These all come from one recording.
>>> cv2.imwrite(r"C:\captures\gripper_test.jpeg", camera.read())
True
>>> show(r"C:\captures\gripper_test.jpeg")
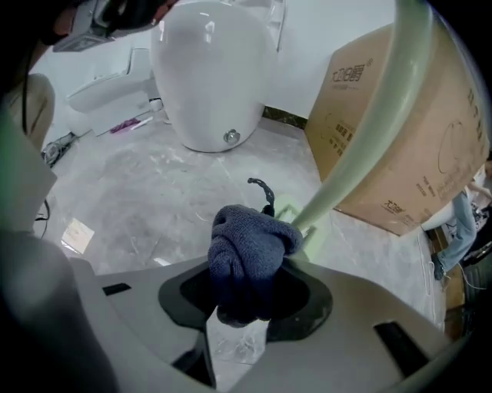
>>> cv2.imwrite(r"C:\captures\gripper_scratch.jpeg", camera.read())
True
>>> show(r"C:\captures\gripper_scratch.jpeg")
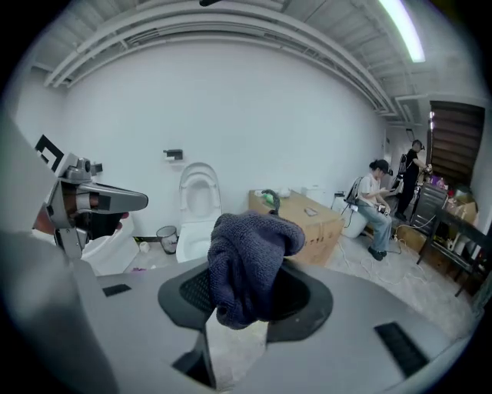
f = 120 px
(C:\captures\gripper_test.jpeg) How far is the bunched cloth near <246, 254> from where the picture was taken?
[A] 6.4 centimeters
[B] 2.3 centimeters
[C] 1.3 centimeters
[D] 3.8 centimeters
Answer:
[A]
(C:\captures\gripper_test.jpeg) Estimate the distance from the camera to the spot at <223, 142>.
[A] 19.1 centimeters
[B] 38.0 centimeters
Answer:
[B]
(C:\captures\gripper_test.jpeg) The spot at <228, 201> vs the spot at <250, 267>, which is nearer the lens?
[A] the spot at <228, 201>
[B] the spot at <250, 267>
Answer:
[B]
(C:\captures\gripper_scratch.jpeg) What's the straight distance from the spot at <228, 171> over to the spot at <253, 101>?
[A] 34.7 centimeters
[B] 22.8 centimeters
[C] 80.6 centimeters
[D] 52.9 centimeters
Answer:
[C]
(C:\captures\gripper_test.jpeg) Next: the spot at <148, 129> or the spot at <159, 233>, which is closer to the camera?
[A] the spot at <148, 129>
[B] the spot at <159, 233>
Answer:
[B]
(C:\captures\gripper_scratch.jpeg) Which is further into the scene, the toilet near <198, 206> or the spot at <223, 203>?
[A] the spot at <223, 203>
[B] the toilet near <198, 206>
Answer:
[A]
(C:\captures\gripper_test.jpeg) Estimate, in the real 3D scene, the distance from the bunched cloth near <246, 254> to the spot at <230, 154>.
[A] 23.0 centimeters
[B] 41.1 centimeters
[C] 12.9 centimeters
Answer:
[B]
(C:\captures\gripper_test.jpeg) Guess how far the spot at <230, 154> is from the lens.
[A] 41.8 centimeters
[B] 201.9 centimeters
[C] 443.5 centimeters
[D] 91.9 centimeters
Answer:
[A]
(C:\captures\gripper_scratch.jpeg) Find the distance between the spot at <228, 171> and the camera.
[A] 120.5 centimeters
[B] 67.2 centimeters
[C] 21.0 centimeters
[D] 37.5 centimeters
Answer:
[A]
